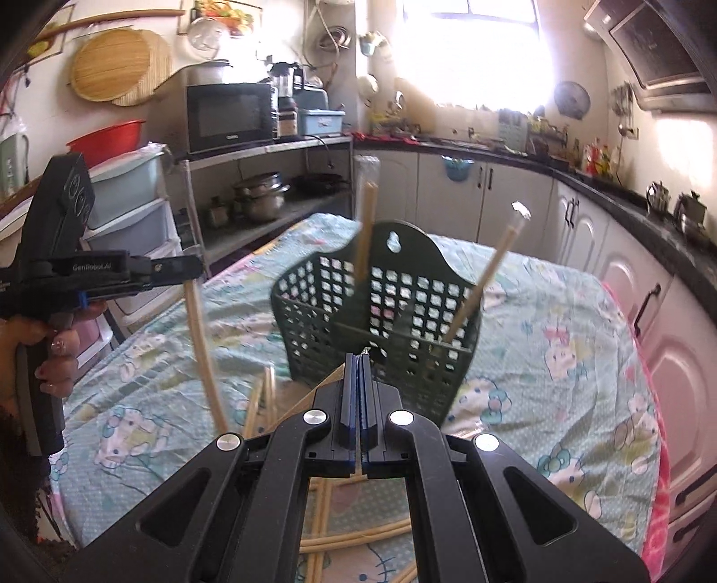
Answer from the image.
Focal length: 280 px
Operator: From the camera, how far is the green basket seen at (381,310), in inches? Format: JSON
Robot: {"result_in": 11.0}
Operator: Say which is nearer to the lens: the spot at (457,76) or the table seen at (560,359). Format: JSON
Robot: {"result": "table seen at (560,359)"}
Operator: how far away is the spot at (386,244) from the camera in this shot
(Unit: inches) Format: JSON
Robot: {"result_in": 9.6}
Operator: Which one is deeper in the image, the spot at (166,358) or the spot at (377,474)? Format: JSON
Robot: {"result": "spot at (166,358)"}
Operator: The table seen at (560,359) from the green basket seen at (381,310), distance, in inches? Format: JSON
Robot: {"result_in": 10.1}
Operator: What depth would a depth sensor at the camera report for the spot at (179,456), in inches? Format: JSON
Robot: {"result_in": 7.7}
